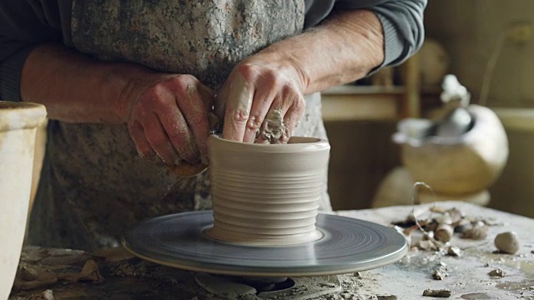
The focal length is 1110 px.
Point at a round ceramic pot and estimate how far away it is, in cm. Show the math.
Position in the image: (266, 190)
Edge pixels: (213, 204), (325, 175)
Span in pixels = √((325 − 213)² + (204 − 175)²) = 116 px
Real span ≈ 12.5 cm
Distance from the camera = focal length × real span / span in pixels = 1110 × 12.5 / 116 = 119.6 cm
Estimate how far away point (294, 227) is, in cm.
120.3
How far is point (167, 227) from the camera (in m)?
1.23
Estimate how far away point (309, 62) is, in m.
1.36
